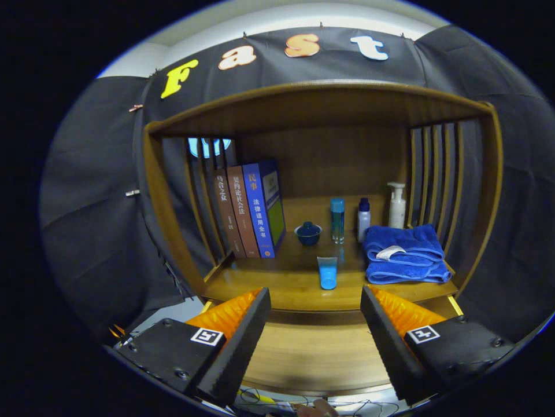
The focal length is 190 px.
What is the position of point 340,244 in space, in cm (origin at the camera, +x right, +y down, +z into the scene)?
(16.9, 11.4, 48.7)

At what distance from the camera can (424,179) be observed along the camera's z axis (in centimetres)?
36.0

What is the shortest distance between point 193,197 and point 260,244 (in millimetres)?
214

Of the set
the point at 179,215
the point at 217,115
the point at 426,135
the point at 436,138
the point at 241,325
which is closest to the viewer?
the point at 241,325

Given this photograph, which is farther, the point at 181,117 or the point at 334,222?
the point at 334,222

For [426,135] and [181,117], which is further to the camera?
[426,135]

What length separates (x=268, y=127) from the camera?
449 millimetres

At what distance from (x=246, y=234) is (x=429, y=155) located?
20.61 inches

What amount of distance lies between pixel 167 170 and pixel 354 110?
108.0cm

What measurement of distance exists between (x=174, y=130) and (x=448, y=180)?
1.759 ft

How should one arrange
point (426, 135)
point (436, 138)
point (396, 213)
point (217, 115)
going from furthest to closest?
point (396, 213) → point (426, 135) → point (436, 138) → point (217, 115)

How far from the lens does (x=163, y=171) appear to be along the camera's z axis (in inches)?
10.94

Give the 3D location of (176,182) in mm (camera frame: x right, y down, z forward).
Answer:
(-632, -183, 1043)

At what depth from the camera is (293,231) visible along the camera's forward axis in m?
0.619

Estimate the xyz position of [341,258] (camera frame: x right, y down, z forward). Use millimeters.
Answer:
(151, 137, 423)

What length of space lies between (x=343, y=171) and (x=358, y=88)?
372 millimetres

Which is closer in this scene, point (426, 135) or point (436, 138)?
point (436, 138)

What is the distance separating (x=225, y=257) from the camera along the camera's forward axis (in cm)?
47.3

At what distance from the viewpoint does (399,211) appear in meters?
0.421

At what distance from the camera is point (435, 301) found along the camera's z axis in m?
0.244

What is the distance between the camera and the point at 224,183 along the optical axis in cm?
43.7

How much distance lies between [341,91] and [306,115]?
0.158 m

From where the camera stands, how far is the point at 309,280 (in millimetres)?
361
